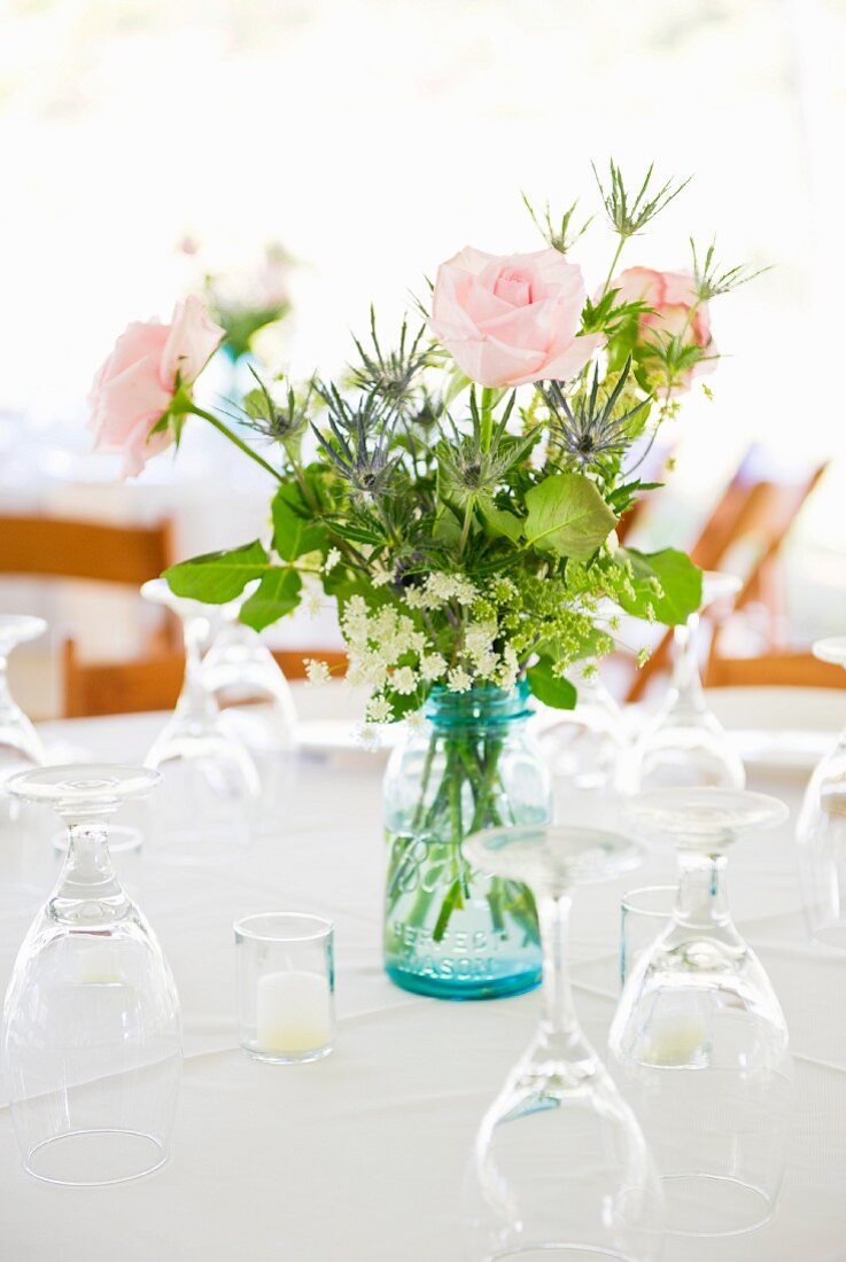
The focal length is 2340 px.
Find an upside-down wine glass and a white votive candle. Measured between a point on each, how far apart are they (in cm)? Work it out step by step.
Upside-down wine glass: pixel (707, 1027), depth ≈ 97.3 cm
White votive candle: pixel (293, 1012), depth ≈ 115.2 cm
Offset across the image ≈ 18.4 cm
Depth offset = 115.2 - 97.3 = 17.9 cm
Total distance = √(offset across the image² + depth offset²) = √(18.4² + 17.9²) = 25.7 cm
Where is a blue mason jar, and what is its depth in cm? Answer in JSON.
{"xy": [429, 858], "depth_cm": 122.3}
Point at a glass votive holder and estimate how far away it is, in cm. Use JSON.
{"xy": [286, 986], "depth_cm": 115.4}
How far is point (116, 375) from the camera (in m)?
1.197
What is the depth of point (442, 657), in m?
1.182
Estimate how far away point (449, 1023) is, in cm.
119.9
